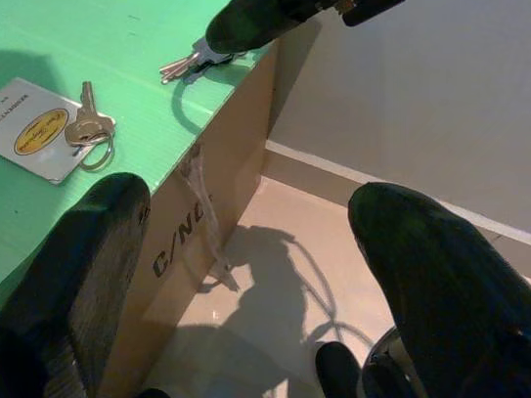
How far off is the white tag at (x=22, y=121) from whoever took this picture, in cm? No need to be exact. 23
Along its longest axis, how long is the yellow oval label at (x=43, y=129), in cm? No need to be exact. 4
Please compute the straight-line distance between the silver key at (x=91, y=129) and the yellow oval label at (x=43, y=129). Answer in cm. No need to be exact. 3
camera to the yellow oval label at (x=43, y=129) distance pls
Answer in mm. 228
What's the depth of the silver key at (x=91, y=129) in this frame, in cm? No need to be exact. 23
